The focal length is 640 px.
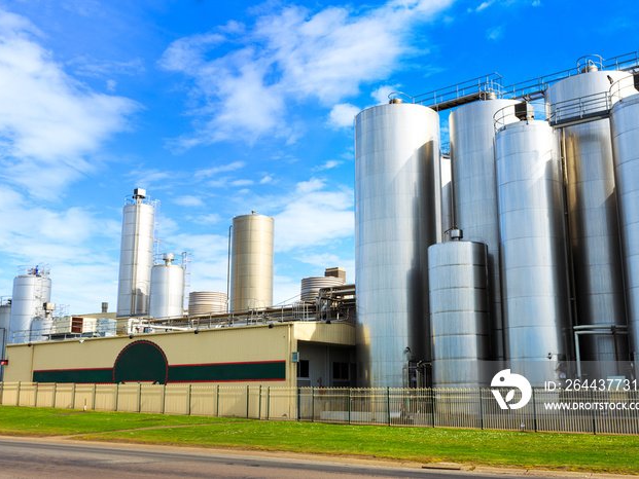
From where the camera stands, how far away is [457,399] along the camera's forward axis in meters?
31.6

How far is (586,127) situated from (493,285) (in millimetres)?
10859

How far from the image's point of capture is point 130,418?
3615 cm

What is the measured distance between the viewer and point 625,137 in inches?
1282

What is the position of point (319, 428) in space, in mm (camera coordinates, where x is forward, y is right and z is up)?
(29943, -2, -8798)

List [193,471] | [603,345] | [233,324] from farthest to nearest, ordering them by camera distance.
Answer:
[233,324] > [603,345] > [193,471]

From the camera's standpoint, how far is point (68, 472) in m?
16.1

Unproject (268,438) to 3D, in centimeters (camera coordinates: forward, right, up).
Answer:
(2583, -207, -801)

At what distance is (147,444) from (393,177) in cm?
2202

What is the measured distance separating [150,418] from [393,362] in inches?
554

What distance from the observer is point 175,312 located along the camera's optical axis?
6029cm

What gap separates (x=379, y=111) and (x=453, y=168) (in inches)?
237

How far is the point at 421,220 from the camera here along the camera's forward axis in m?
39.8

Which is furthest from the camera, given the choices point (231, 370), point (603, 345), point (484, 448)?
point (231, 370)

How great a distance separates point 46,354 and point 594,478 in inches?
1855

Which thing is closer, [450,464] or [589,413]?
[450,464]

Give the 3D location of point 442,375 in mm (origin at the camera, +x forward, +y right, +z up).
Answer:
(34158, 6538, -7222)

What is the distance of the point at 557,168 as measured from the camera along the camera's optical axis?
36032 mm

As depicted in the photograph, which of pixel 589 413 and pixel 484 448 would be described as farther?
pixel 589 413

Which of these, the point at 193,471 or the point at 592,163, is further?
the point at 592,163

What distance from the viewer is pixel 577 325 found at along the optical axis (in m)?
35.8

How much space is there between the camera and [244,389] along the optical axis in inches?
1470

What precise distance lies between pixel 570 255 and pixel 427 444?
18559 mm
